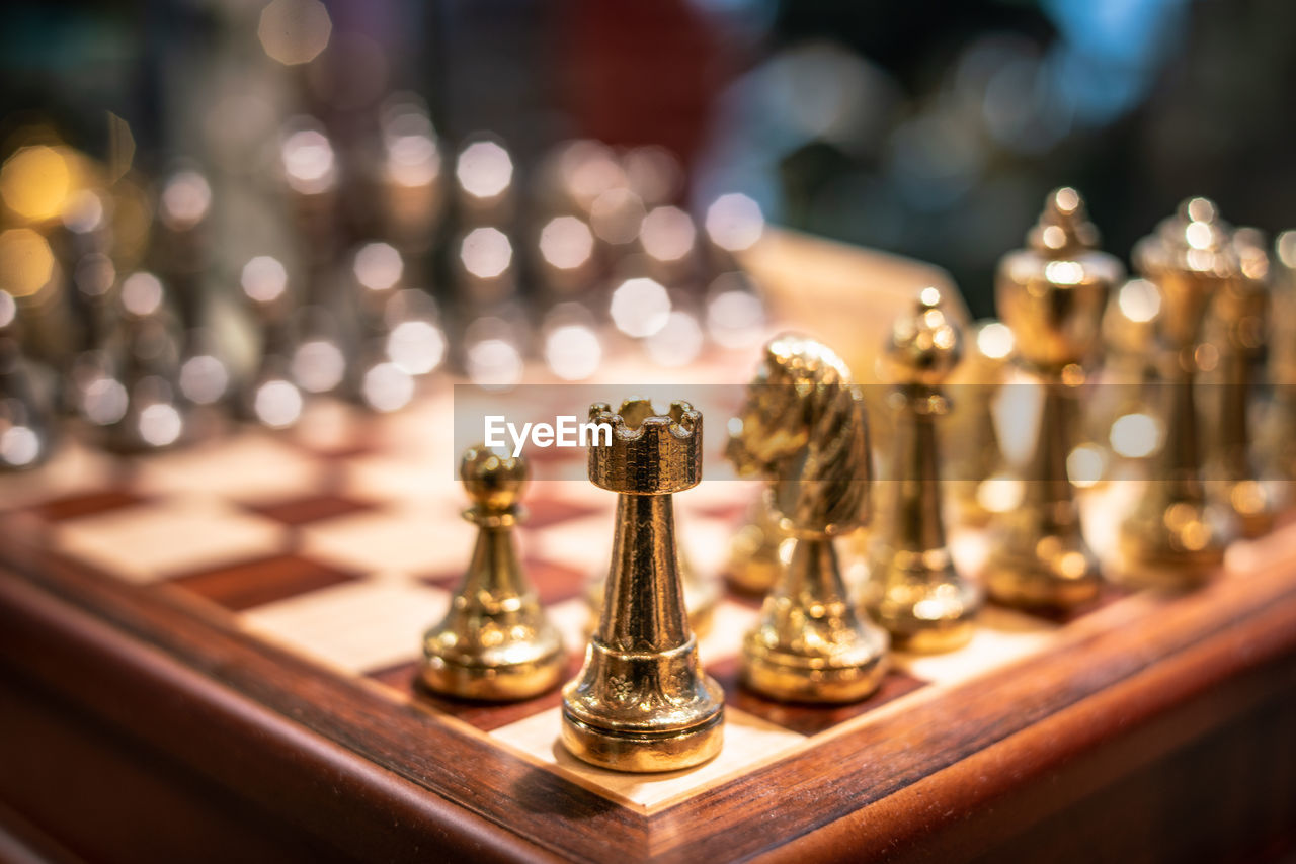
Roughly how long would you say the gold rook is? Roughly is fine. Reply in plain English.
Answer: The actual length of the gold rook is close to 5cm.
Find the distance between the gold rook and the camera. Roughly is fine. Reply in plain English.
Answer: The distance between the lens and the gold rook is 26cm.
